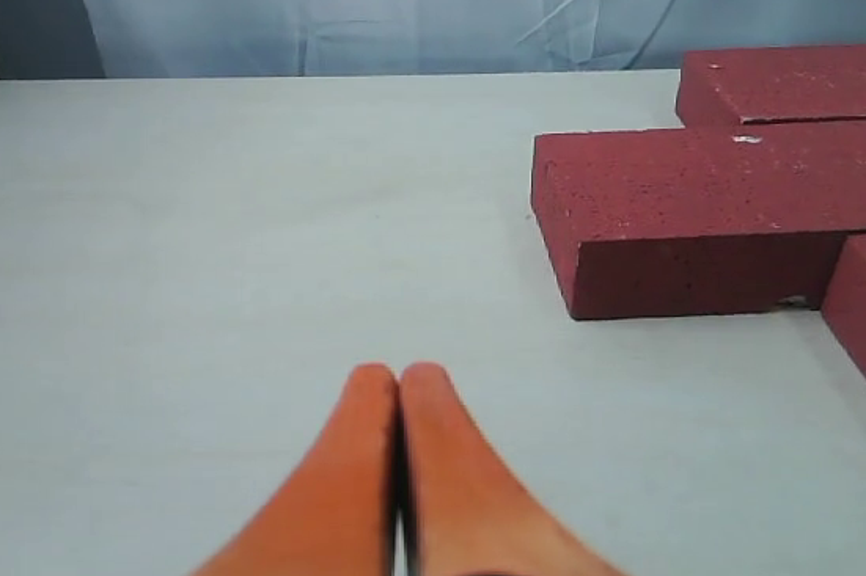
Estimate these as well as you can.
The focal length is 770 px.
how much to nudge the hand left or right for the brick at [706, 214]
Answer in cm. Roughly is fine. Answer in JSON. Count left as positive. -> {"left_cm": -16}
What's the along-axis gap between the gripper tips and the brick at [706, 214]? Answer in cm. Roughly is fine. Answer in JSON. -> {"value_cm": 27}
